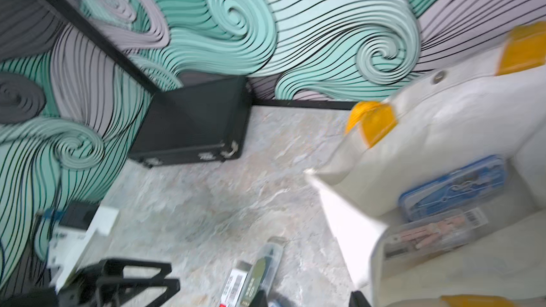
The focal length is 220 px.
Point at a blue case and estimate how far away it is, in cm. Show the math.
Pixel: (453, 186)
Edges: (447, 173), (461, 205)
Span in the image = sqrt((461 - 447)^2 + (205 - 173)^2) = 35 px
True span ≈ 5.4 cm
Distance = focal length * true span / span in the image = 220 * 5.4 / 35 = 33.9 cm
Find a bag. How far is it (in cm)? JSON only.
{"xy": [457, 124], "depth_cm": 24.2}
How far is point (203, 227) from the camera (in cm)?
45.9
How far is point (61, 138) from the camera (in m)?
0.55
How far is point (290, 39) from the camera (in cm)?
43.3
